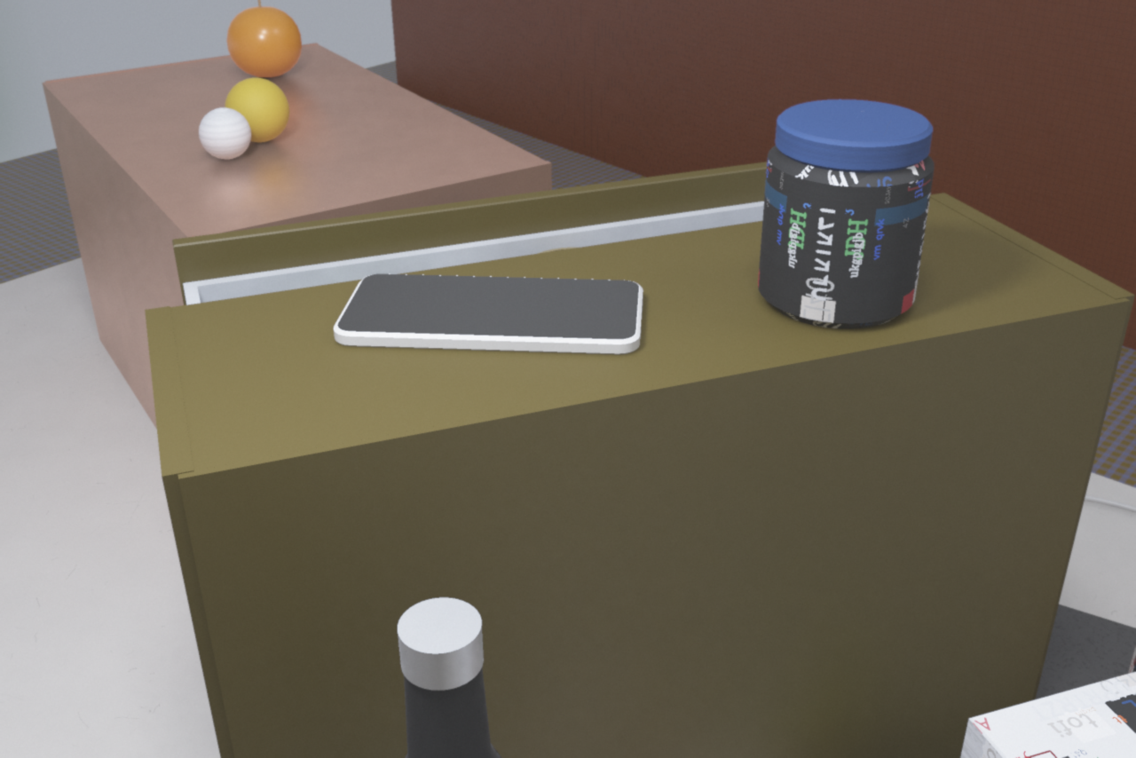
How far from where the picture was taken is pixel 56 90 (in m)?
1.127

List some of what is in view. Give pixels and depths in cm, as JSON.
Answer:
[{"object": "phone", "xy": [493, 314], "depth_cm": 59.0}, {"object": "jar", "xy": [845, 212], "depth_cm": 55.6}]

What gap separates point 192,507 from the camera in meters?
0.485

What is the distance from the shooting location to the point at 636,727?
0.638 m

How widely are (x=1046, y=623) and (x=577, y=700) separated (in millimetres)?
308

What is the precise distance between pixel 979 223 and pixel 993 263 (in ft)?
0.198

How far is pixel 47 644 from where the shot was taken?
859mm

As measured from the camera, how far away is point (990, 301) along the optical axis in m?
0.618

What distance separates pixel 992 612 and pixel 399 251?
43.5cm

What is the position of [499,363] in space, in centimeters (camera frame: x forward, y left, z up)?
(56.2, 3.3, 0.7)

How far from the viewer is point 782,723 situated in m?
0.679

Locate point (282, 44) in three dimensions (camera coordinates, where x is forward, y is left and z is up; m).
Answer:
(1.128, 0.273, 0.320)

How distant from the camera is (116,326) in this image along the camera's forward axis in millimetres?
1162

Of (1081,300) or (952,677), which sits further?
(952,677)

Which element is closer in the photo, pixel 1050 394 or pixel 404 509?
pixel 404 509

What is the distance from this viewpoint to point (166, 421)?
0.516m

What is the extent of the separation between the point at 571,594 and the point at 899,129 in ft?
0.898

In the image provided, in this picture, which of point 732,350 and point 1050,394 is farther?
point 1050,394
